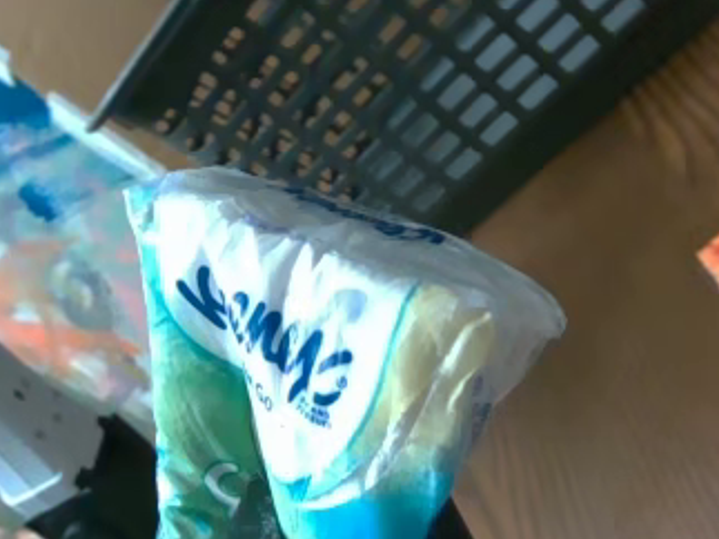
For my depth test, please say which of the surface at (116, 206) and the surface at (577, 25) is the farther object. the surface at (116, 206)
How much more distant from the viewpoint is the surface at (103, 206) than the surface at (388, 410)? Answer in centimeters. around 97.5cm
Tell me whether the surface at (183, 194) is closer to the camera than the surface at (5, 223). (Y/N) Y
In this picture, how far from the camera is the surface at (201, 16)? Answer in centimeters. around 44.1cm
The surface at (201, 16) is how far from the surface at (577, 25)? Answer in centimeters. around 24.1cm
Not the pixel distance, the real one: how far is the surface at (388, 410) from the surface at (5, 223)? Answer in centimeters. around 112.2cm
